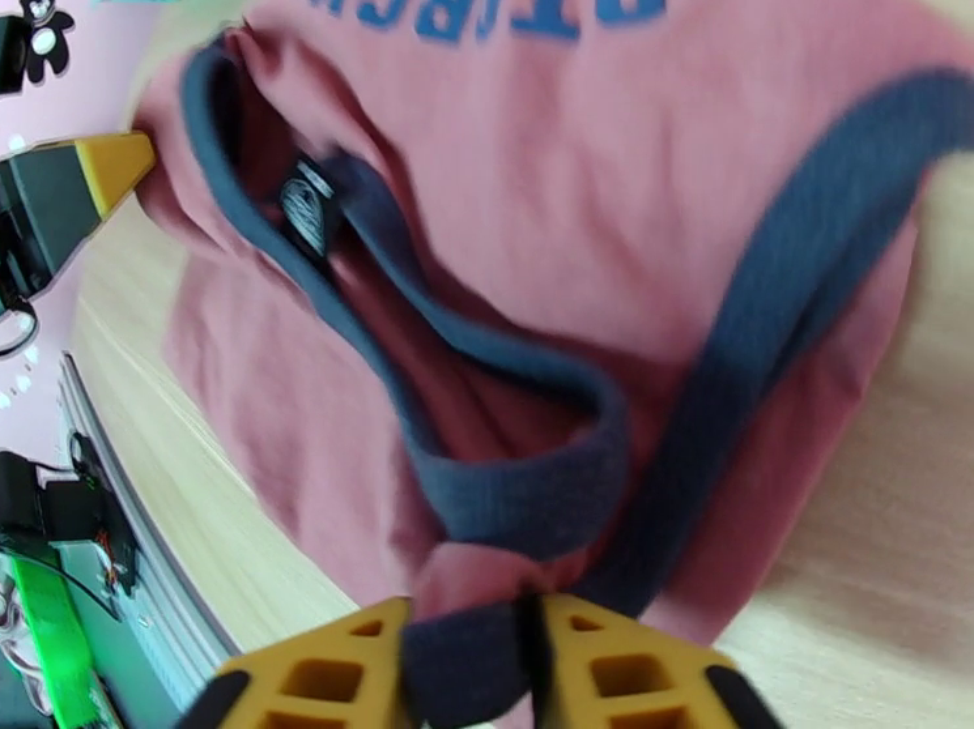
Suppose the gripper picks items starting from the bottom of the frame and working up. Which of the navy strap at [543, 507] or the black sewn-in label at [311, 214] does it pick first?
the navy strap
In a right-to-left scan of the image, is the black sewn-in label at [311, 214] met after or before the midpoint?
after
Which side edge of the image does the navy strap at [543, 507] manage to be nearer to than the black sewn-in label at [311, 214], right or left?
right
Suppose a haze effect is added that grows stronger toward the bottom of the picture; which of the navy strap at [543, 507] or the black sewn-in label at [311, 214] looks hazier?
the navy strap
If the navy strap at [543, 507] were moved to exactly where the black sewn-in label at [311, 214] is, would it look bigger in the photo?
no
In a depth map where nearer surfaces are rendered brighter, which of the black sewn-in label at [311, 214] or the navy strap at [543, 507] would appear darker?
the black sewn-in label
